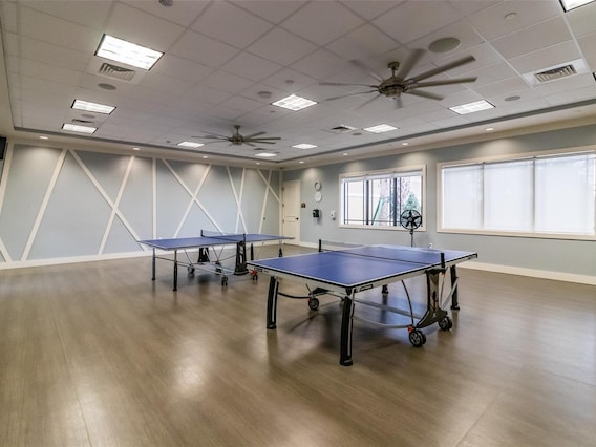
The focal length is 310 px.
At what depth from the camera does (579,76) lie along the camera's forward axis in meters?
4.05

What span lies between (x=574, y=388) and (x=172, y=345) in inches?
138

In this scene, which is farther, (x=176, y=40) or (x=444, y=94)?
(x=444, y=94)

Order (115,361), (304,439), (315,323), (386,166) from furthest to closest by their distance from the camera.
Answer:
(386,166) > (315,323) > (115,361) > (304,439)

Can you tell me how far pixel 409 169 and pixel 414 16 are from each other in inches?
233

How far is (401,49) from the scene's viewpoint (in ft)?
11.2

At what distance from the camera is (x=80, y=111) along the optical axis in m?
5.63

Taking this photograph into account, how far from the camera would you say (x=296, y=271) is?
9.84 ft

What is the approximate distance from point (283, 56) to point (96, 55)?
7.13 feet

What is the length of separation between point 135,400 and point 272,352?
1.21 metres

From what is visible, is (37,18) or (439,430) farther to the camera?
(37,18)

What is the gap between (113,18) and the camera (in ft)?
9.58

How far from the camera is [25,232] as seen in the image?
7.46m

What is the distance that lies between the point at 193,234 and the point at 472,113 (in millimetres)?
8477

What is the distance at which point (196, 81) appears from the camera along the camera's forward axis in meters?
4.30

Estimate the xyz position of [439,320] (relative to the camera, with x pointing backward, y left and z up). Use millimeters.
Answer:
(-3460, -1593, -1094)

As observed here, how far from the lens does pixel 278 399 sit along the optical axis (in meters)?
2.25

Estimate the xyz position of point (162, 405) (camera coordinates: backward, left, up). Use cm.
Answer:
(-218, 95, -127)

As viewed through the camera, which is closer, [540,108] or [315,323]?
[315,323]

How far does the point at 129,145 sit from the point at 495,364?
29.3 ft

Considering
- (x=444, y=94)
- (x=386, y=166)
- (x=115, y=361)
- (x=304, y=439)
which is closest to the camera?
(x=304, y=439)

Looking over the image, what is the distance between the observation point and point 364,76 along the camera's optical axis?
4.06m

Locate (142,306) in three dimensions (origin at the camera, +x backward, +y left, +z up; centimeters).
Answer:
(-443, 221, -119)
